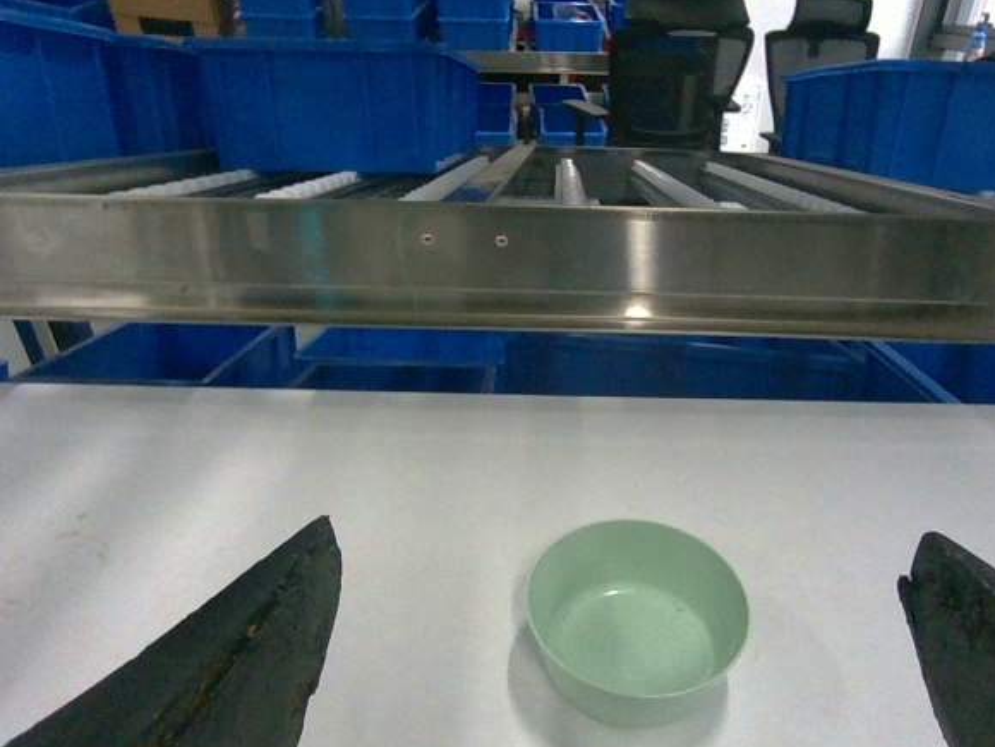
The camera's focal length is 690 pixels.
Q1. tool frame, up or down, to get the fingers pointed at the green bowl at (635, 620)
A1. down

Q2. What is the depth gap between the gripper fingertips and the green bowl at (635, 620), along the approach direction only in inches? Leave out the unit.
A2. 8.2

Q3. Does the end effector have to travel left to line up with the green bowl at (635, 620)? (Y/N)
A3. N

